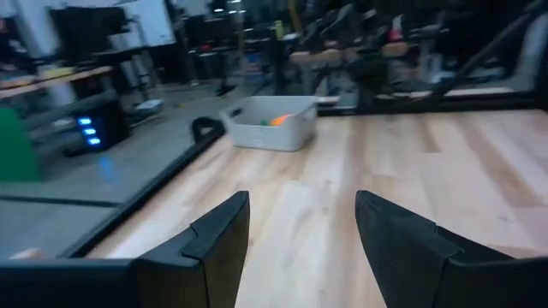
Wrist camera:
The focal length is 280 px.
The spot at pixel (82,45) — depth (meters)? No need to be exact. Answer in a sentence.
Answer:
The distance from the camera to the spot at pixel (82,45) is 3.36 meters.
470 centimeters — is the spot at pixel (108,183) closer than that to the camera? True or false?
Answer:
true
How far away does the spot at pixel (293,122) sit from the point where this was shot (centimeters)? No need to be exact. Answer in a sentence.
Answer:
Seen from the camera, the spot at pixel (293,122) lies at a depth of 55 centimeters.
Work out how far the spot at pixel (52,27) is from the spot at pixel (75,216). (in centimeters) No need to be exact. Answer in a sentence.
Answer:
The vector from the spot at pixel (52,27) to the spot at pixel (75,216) has a length of 250 centimeters.
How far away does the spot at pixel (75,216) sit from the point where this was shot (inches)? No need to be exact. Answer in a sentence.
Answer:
The distance from the camera to the spot at pixel (75,216) is 80 inches.
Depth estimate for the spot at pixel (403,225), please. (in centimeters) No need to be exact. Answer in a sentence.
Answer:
The camera is separated from the spot at pixel (403,225) by 7 centimeters.
